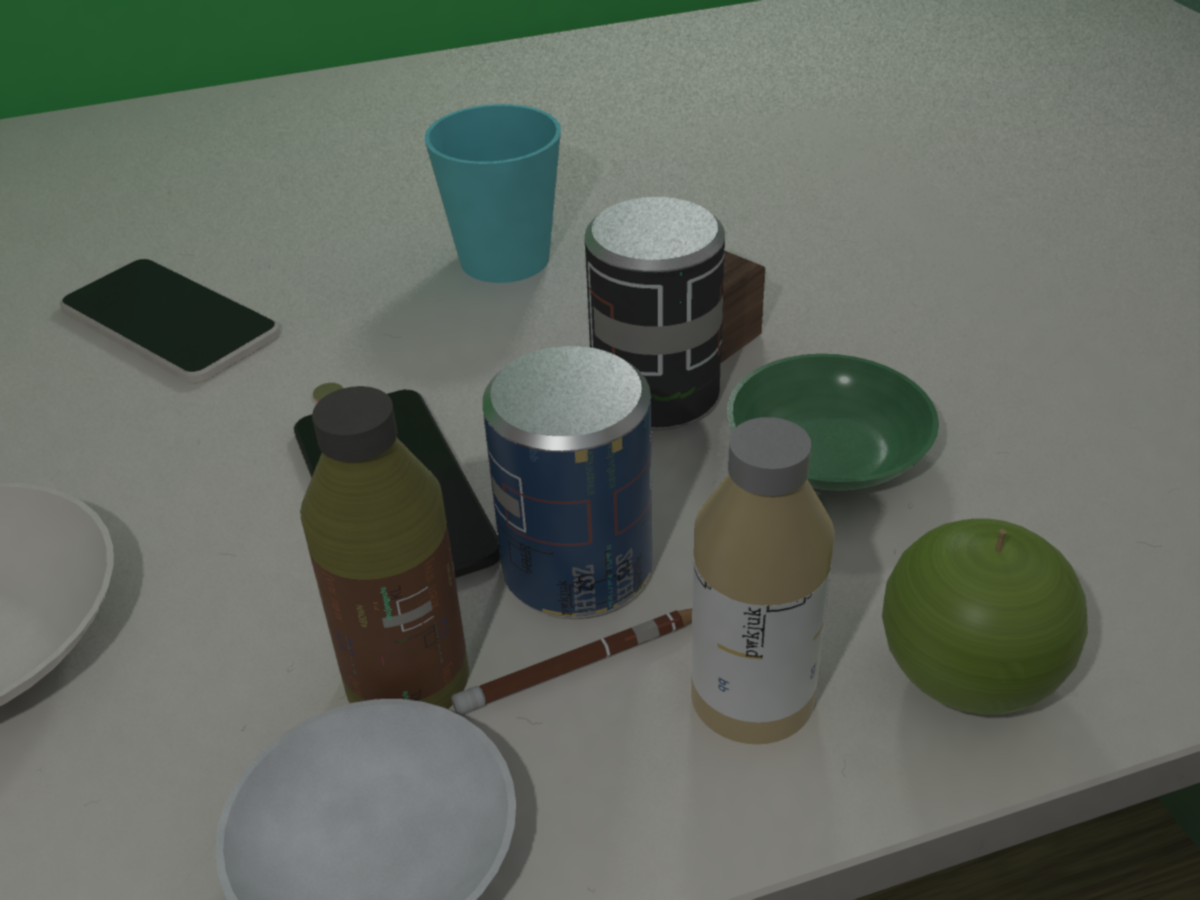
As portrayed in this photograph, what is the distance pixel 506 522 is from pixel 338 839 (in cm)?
15.3

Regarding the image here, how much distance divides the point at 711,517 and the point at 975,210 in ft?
1.629

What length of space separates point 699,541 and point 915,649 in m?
0.105

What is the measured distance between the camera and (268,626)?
58.4 cm

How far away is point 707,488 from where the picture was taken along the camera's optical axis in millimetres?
649

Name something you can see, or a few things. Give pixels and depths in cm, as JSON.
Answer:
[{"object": "bowl", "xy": [843, 415], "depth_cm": 68.6}, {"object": "bottle", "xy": [760, 588], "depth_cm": 46.2}]

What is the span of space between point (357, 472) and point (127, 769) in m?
0.179

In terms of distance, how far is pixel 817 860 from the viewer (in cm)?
47.9

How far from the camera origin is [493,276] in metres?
0.811

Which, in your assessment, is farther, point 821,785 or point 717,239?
point 717,239

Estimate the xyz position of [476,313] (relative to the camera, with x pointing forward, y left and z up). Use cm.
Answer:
(78.7, 7.9, 8.7)

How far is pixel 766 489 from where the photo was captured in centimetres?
44.6

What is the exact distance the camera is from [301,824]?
1.615 feet

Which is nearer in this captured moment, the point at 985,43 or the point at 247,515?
the point at 247,515

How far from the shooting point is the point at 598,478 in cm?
52.4

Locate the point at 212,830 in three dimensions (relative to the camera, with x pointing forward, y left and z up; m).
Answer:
(0.498, 0.157, -0.154)

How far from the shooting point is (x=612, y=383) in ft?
1.768

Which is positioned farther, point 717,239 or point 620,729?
point 717,239
